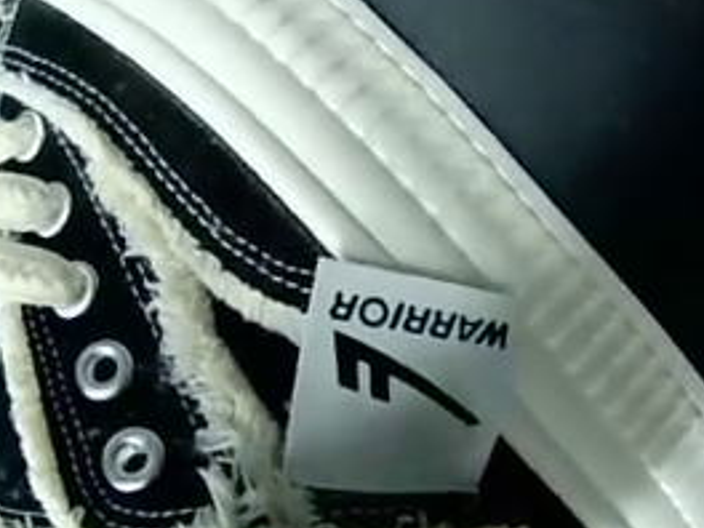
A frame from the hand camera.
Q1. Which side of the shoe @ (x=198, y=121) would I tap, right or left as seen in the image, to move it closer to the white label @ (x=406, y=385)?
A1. Left.

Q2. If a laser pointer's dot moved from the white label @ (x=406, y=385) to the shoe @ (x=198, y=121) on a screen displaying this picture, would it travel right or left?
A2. Left.

